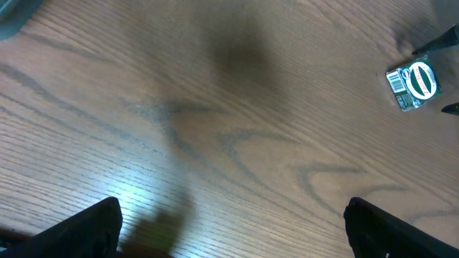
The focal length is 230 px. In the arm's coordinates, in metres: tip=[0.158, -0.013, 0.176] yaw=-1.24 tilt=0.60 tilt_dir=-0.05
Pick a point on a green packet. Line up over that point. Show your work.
Green packet: pixel (413, 82)
Going straight down, the gripper lands at: (190, 171)
Offset right in the picture: about 0.312 m
Offset up in the picture: about 0.127 m
Picture right, in the arm's axes = (cos(yaw), sin(yaw)) = (cos(-1.24), sin(-1.24)) = (0.325, -0.946)
Picture up, in the arm's axes = (-sin(yaw), cos(yaw)) = (0.946, 0.325)
Move = offset right * picture right + offset up * picture up = 0.312 * (0.325, -0.946) + 0.127 * (0.946, 0.325) = (0.222, -0.254) m
Goal = tip + move = (0.158, -0.013) + (0.222, -0.254) = (0.380, -0.267) m
Distance to move = sqrt(0.222^2 + (-0.254)^2) = 0.337 m
Lined up before the move (within 0.02 m)? 0.337 >= 0.02, so no
